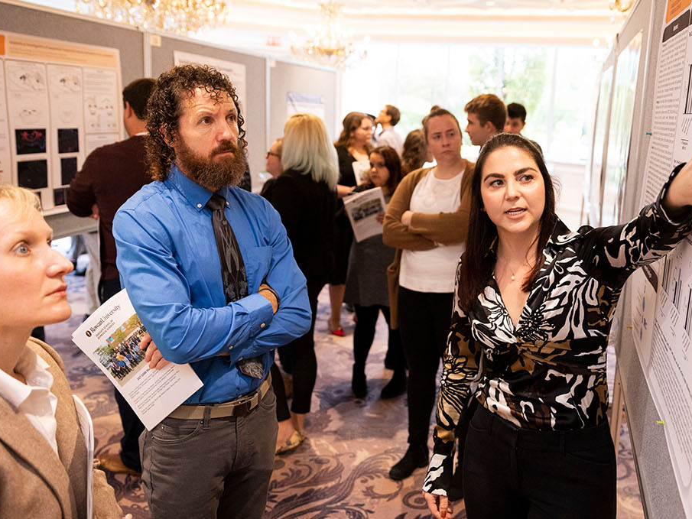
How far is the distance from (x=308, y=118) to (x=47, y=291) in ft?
6.83

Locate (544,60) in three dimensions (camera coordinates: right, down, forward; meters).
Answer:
(3.80, -3.83, 11.86)

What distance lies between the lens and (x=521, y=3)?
372 inches

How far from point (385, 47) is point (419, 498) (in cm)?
1160

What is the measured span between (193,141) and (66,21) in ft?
7.55

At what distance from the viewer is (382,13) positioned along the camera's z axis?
37.3ft

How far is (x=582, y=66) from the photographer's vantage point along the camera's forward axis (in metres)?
11.6

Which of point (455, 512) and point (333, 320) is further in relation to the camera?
point (333, 320)

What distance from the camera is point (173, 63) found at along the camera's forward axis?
14.1ft

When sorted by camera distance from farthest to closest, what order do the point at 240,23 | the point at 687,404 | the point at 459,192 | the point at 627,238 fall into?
the point at 240,23 > the point at 459,192 > the point at 627,238 > the point at 687,404

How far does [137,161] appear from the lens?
2.77 metres

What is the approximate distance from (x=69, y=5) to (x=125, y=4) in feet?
11.7

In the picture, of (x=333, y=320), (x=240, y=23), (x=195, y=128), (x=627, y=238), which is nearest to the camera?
(x=627, y=238)

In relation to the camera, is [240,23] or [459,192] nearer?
[459,192]

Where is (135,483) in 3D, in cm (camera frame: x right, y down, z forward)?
(-97, 104, 303)

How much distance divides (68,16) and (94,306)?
2.03 meters

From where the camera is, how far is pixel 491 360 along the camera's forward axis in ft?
5.08

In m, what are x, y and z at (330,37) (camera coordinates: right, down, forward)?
(-0.22, -3.38, 9.65)

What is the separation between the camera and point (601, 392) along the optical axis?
1454mm

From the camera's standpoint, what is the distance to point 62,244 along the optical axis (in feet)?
24.5

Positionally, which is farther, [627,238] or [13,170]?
[13,170]

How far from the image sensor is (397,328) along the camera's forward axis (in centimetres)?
329

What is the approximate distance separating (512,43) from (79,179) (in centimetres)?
955
